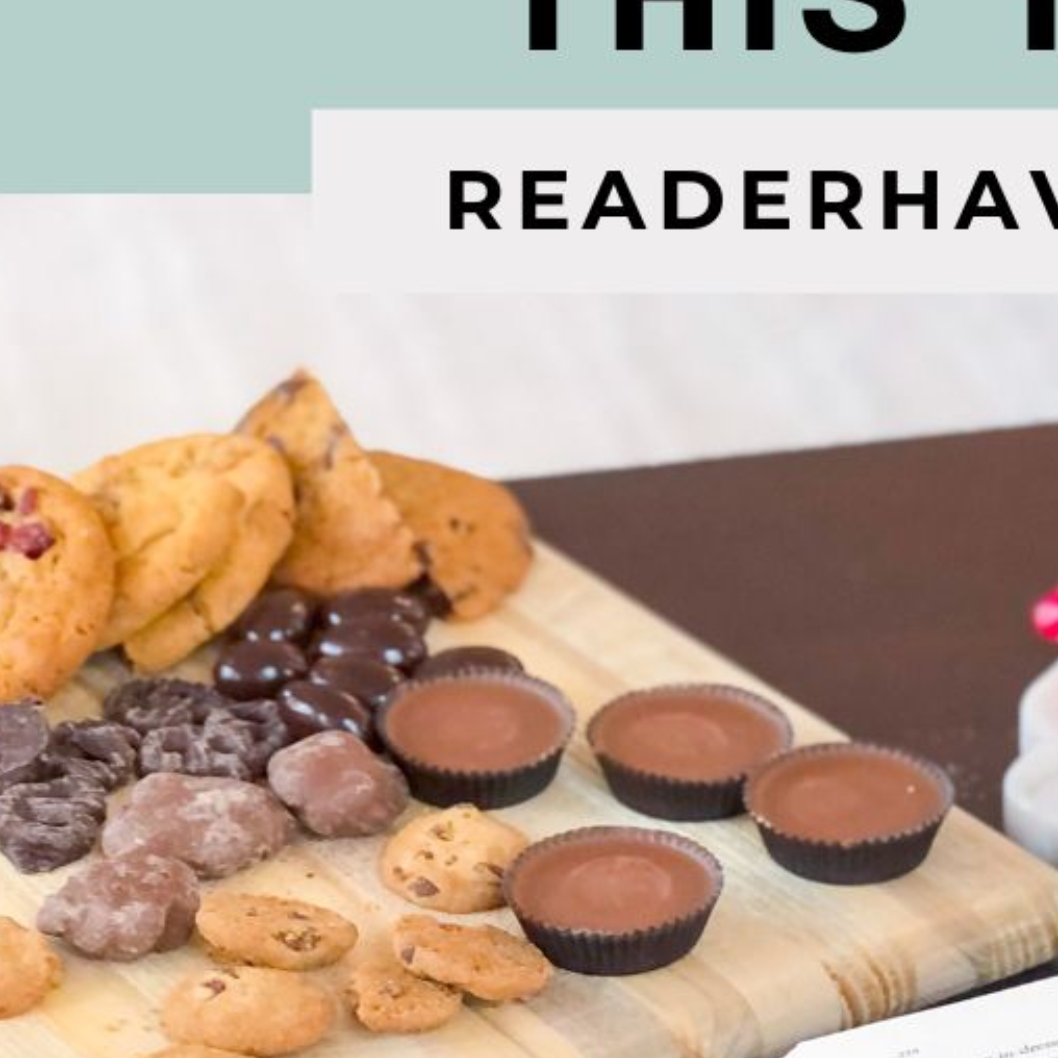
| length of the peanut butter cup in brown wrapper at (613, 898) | 45 millimeters |
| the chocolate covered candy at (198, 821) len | 40 millimeters |
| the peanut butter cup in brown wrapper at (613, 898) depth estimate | 1018 millimeters |
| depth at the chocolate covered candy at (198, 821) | 1031 millimeters |
